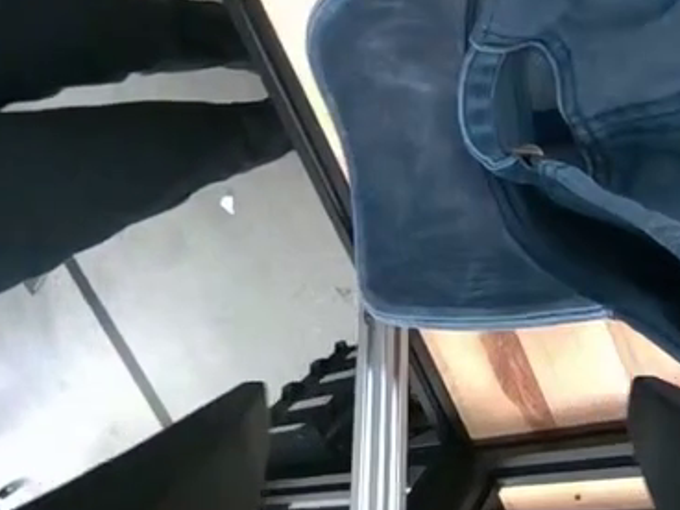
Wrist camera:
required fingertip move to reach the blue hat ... 74 millimetres to the right, then 37 millimetres up, then 136 millimetres forward
